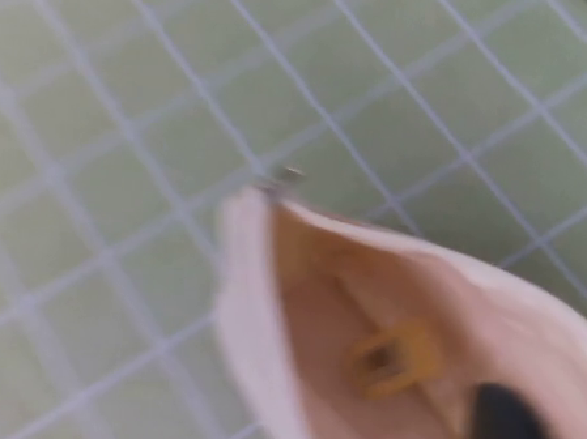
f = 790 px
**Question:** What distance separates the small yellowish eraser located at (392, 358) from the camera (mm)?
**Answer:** 330 mm

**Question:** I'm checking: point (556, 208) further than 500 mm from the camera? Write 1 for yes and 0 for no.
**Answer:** 0

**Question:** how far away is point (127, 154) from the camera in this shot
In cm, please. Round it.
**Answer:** 38 cm

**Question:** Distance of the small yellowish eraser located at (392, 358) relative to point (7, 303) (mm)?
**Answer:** 171 mm

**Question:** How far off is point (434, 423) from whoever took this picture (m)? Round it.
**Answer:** 0.33 m

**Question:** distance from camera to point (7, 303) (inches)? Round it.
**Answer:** 14 in

